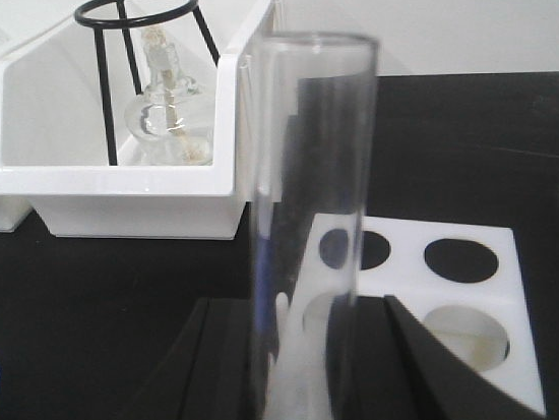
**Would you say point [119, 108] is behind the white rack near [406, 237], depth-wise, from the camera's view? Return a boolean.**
True

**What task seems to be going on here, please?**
Handling a clear tube-like piece of labware

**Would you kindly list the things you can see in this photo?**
I can see a clear tube-like object, dark gripper fingers, a white plate with round holes, a white open container, a piece of clear glassware, and a black ring-shaped frame on a dark surface.

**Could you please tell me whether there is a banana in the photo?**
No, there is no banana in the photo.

